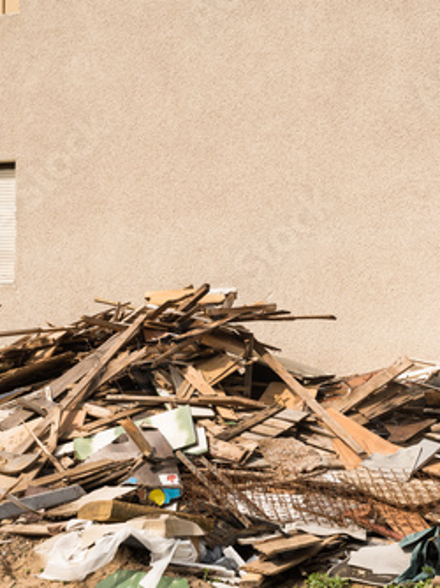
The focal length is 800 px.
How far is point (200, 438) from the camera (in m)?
6.740
